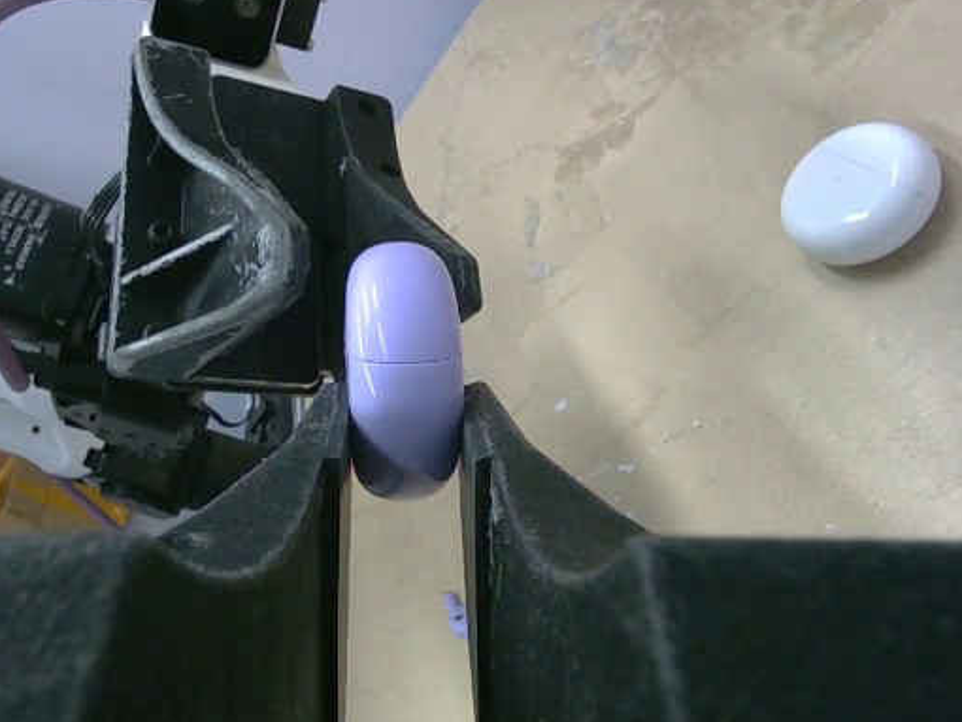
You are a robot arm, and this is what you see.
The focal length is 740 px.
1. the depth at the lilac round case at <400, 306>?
12.7 centimetres
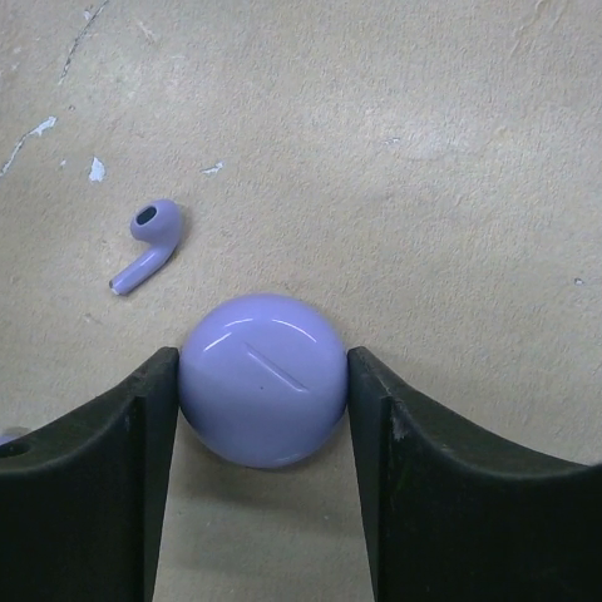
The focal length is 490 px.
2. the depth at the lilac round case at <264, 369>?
13.4 centimetres
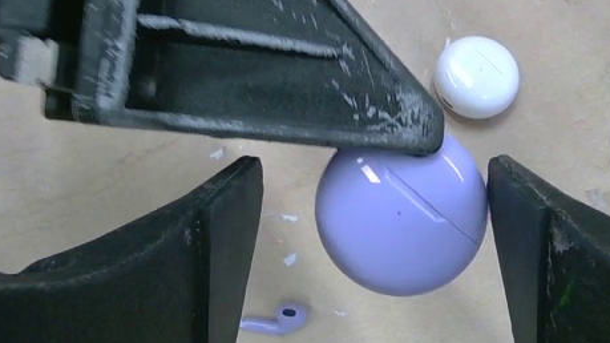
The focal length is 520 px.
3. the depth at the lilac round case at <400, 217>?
14.0 centimetres
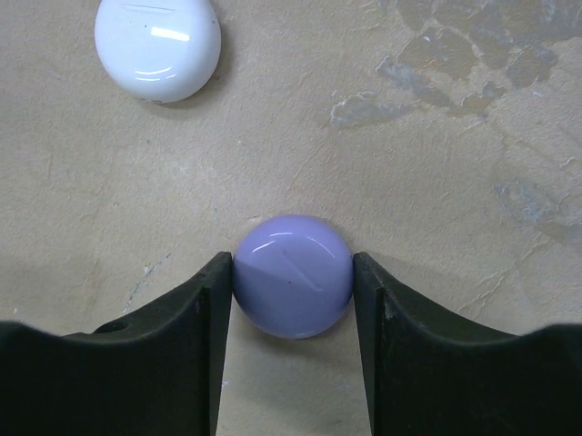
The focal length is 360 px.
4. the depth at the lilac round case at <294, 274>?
13.4 centimetres
